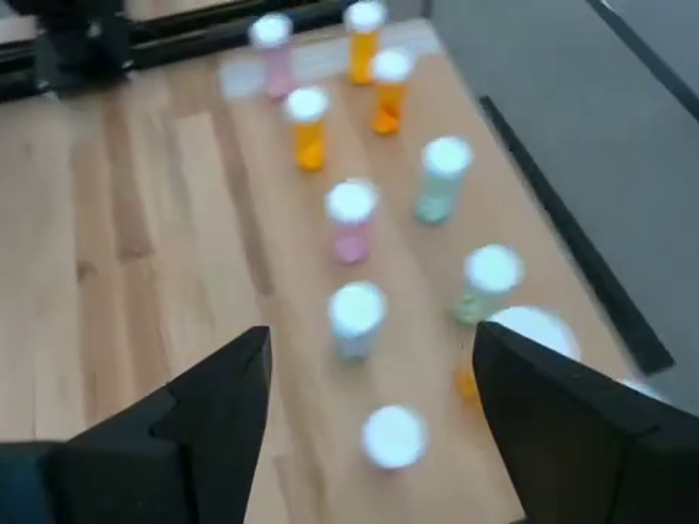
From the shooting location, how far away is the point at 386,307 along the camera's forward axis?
0.311 metres

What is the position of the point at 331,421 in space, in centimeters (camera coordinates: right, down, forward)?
(-1.1, 9.3, 27.5)

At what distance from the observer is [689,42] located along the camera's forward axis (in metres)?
1.954

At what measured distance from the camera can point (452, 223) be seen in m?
0.340

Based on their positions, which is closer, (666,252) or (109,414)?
(109,414)

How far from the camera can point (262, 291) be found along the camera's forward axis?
0.475 metres

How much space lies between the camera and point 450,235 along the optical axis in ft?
1.101

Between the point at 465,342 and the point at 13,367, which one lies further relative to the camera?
the point at 13,367

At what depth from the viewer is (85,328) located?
454 millimetres

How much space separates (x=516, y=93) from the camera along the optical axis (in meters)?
1.795

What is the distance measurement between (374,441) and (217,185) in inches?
15.63

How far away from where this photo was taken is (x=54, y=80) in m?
0.576

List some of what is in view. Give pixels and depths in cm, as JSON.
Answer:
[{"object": "bottles", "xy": [353, 219], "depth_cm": 27.0}]

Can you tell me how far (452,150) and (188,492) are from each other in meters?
0.267

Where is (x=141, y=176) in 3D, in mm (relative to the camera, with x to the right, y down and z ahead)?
(-242, -99, 540)

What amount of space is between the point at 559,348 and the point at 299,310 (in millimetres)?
155

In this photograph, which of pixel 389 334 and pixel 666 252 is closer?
pixel 389 334

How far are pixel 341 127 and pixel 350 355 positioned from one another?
0.191 m
